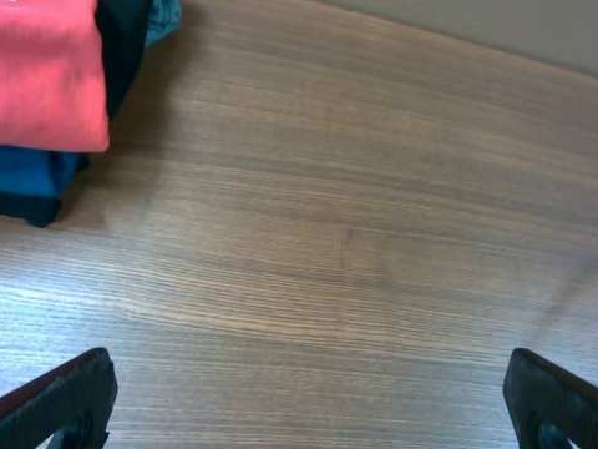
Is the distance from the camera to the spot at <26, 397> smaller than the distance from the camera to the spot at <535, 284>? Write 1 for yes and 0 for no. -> 1
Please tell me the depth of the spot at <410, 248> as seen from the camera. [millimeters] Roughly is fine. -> 352mm
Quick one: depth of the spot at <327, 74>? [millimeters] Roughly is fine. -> 418mm
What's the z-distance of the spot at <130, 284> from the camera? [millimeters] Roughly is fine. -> 298mm
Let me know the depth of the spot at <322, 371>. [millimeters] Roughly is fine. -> 297mm
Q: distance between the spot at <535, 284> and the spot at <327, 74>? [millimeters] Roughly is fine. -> 288mm
